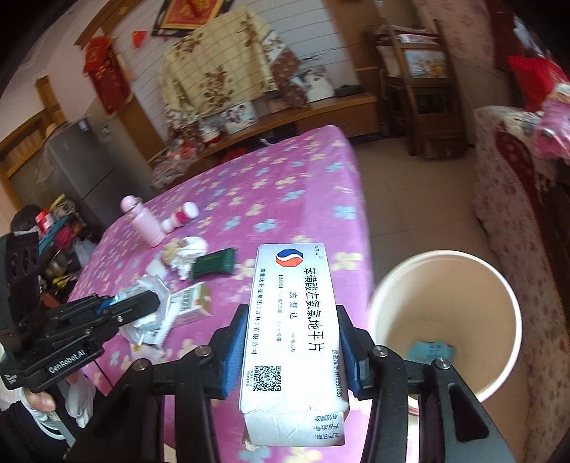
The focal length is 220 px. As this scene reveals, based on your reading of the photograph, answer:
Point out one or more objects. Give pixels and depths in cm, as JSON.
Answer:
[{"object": "blue scrap", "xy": [433, 351], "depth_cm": 37.0}, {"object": "white medicine box", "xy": [296, 321], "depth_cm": 10.1}, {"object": "cream trash bin", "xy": [445, 321], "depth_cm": 37.9}]

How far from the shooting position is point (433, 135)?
0.927m

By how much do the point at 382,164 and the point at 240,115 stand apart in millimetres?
1070

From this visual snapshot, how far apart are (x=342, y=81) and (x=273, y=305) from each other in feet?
5.677

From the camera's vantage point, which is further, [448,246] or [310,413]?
[448,246]

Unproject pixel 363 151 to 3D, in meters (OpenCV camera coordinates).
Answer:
(0.531, -0.707, 1.369)

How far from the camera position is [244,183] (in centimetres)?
58.1

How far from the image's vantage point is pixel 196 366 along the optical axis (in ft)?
0.220

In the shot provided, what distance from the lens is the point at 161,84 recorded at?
42.80 inches

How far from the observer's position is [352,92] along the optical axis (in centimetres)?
118.0

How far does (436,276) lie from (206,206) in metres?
0.591

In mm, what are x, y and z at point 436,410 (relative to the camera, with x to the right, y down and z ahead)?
(47, 51, 44)

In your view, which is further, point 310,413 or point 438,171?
point 438,171

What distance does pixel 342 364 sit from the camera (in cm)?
8.4

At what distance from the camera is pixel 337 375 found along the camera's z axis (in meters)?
0.080

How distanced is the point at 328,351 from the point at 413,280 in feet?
1.099

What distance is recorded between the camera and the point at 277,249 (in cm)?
14.3
